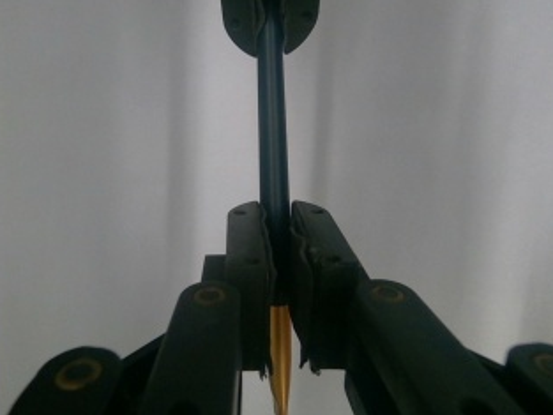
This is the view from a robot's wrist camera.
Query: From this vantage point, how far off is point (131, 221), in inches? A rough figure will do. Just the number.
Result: 7
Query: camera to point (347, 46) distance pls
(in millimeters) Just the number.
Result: 180
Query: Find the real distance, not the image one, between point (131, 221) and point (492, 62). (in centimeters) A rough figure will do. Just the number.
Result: 19
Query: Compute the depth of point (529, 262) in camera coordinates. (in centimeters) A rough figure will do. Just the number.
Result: 20
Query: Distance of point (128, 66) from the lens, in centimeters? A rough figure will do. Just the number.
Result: 17
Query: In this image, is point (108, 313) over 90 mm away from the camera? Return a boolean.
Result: true
